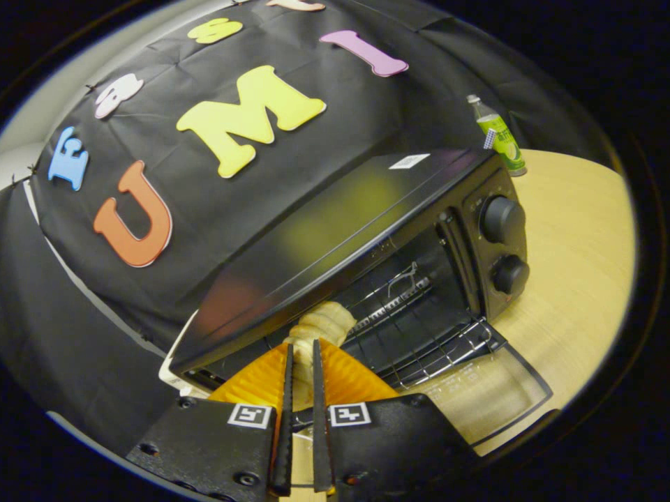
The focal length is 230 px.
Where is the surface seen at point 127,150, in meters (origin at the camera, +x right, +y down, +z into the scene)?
(-0.648, -0.394, 0.430)

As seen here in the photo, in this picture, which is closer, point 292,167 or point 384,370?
point 384,370

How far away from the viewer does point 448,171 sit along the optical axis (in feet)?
0.435

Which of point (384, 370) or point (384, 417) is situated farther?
point (384, 370)

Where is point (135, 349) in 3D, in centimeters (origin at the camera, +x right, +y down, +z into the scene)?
(-71.8, 41.6, 51.3)

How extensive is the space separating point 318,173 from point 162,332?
81.7cm

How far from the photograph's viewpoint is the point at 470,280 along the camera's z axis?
168mm

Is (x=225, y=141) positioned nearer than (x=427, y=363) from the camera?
No

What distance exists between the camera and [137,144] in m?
0.433

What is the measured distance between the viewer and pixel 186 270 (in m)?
0.555

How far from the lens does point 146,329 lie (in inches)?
23.50

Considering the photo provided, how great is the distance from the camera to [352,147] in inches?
20.04

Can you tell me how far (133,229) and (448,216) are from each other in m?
0.779

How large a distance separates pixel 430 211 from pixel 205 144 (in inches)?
24.01

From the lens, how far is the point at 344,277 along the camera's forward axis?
12.1cm

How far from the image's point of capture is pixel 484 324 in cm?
19.6

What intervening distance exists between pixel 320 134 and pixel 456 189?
484 mm

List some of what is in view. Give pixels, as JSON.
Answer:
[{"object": "black toaster oven", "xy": [340, 230]}, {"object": "green bottle", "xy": [500, 136]}, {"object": "wire rack", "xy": [430, 335]}, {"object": "wooden table", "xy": [577, 244]}]
